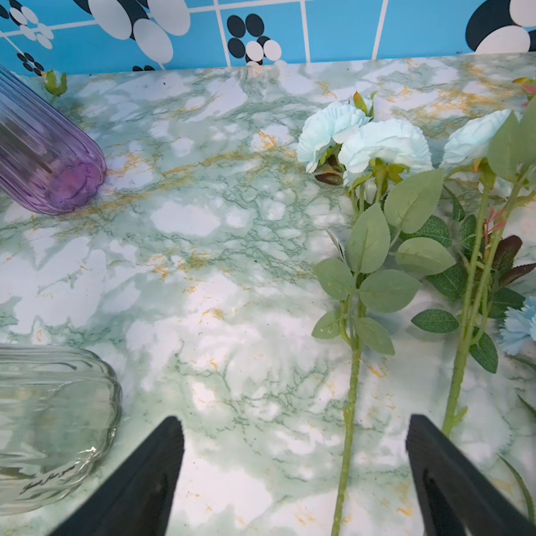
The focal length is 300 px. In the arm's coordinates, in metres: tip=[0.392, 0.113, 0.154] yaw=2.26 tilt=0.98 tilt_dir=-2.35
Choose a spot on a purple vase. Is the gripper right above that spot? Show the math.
Purple vase: pixel (24, 146)
Spot straight below the gripper: (316, 437)
Offset right in the image ~ -0.277 m
Offset up in the image ~ 0.236 m
Image right, in the arm's axes = (cos(yaw), sin(yaw)) = (cos(2.26), sin(2.26)) = (-0.636, 0.772)
Image up, in the arm's axes = (-sin(yaw), cos(yaw)) = (-0.772, -0.636)
Move = offset right * image right + offset up * image up = -0.277 * (-0.636, 0.772) + 0.236 * (-0.772, -0.636) = (-0.006, -0.364) m
Goal = tip + move = (0.392, 0.113) + (-0.006, -0.364) = (0.386, -0.251) m
Length of the move = sqrt((-0.006)**2 + (-0.364)**2) = 0.364 m
Lined up (within 0.02 m)? 0.364 >= 0.02, so no
